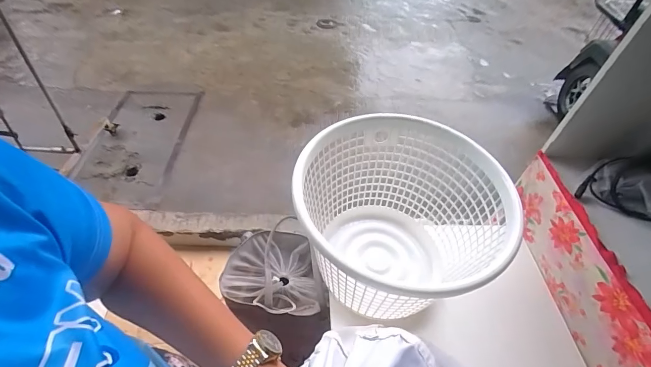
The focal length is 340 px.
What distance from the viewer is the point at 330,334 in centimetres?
51.6

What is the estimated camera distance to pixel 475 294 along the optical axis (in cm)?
92.1

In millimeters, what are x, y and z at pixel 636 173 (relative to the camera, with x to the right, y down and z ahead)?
(757, -23, 834)

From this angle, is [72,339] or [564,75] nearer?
[72,339]

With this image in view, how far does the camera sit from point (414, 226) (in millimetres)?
995

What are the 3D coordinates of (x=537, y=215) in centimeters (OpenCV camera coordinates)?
(60.4, 9.3, 97.8)

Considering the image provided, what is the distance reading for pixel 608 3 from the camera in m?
2.105

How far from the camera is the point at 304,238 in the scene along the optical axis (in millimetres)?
1045

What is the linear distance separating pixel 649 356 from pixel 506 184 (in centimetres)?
41.5

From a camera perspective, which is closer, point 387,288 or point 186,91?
point 387,288

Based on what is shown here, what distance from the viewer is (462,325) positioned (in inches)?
36.55

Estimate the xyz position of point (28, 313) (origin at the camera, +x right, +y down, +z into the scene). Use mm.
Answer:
(-158, 69, 182)

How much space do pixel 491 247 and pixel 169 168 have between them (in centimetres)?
151.9

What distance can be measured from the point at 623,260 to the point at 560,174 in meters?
0.264

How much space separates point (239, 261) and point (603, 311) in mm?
893

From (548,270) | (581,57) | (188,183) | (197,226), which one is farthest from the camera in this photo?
(581,57)

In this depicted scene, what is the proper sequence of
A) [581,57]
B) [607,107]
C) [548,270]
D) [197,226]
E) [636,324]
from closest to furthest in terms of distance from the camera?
[636,324]
[607,107]
[548,270]
[197,226]
[581,57]

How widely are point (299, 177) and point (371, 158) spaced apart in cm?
28.1

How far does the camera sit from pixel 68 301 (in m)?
0.205

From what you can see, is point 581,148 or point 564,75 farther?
point 564,75

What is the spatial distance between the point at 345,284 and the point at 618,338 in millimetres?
586

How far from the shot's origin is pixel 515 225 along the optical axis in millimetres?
663

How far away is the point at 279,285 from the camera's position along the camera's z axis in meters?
0.968
